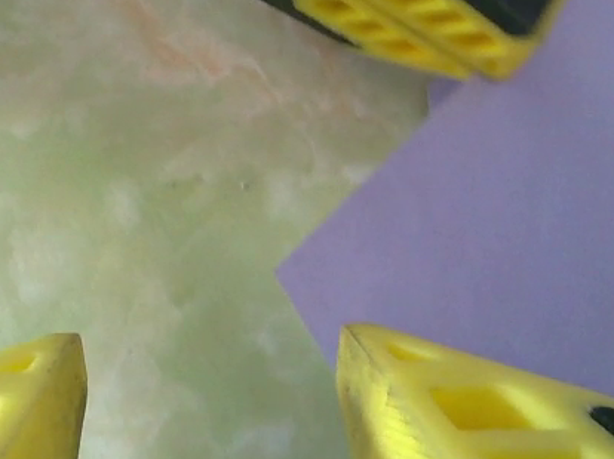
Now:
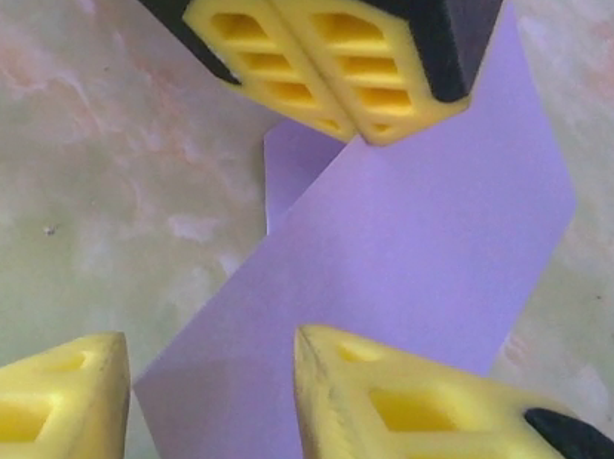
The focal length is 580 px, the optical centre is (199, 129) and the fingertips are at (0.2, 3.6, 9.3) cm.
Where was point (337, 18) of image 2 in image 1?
out of view
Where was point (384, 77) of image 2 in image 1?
[461, 26]
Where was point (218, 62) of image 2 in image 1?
[335, 34]
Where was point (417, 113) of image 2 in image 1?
[505, 49]
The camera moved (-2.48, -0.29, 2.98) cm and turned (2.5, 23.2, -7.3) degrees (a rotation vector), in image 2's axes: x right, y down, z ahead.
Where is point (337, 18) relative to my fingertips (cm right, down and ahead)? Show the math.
Match in image 1: out of view, so can't triangulate
Depth by eye: about 8.9 cm
Right of the camera = (x - centre x) * depth / focal length = (337 - 199) * 8.9 / 580 = 2.1 cm
Down from the camera = (y - centre y) * depth / focal length = (18 - 129) * 8.9 / 580 = -1.7 cm
Offset = (right, down, depth) - fingertips = (2.1, -1.7, 8.9) - (0.2, 3.6, 9.3) = (1.9, -5.3, -0.4) cm
Would the fingertips close on that exact spot? no
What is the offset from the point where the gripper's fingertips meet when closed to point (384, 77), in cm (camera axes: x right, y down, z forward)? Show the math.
Match in image 1: (461, 26)
Lens distortion: small
Corrected for the turn = (461, 26) rotated by (-2.5, -23.2, 7.3) degrees = (218, 77)
Parallax in x = 218 - 384 = -166 px
Pixels from centre = 218 - 199 = 19 px
Depth = (focal length * move right - pixels from centre * move ahead) / parallax = (580 * (-2.48) - 19 * 2.98) / (-166) = (-1438.4 - 56.62) / (-166) = -1495.02 / (-166) = 9.0 cm
Right of the camera = (x - centre x) * depth / focal length = (384 - 199) * 9.0 / 580 = 2.9 cm
Down from the camera = (y - centre y) * depth / focal length = (77 - 129) * 9.0 / 580 = -0.8 cm
Offset = (right, down, depth) - fingertips = (2.9, -0.8, 9.0) - (0.2, 3.6, 9.3) = (2.7, -4.4, -0.3) cm
Would the fingertips close on that exact spot? no
